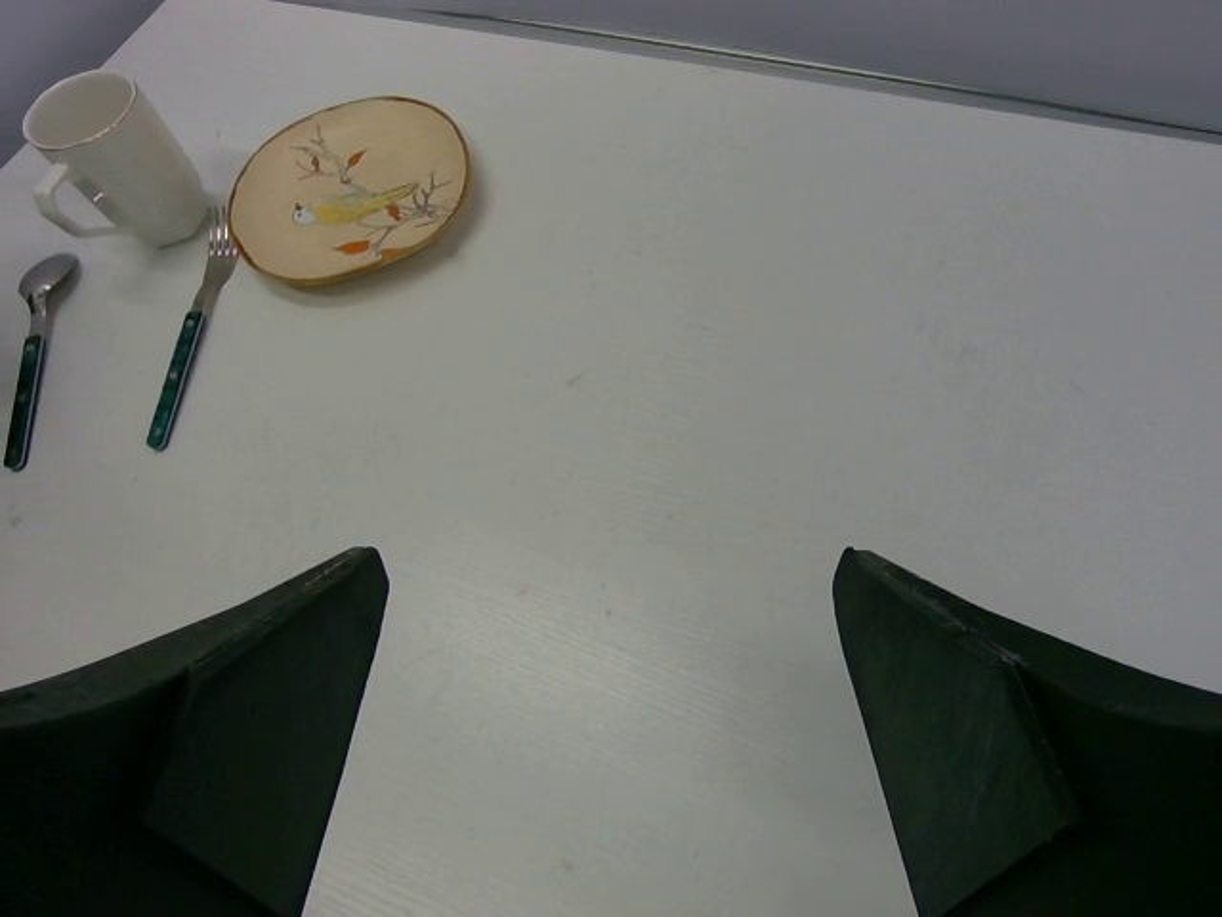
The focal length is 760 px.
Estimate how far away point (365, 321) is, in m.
0.552
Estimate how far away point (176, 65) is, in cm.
73.3
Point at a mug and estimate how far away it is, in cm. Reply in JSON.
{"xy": [96, 125], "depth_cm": 55.3}
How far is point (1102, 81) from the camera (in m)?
0.569
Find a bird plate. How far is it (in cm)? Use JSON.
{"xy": [363, 182], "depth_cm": 61.1}
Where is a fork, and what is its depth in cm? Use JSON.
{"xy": [222, 253], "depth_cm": 60.1}
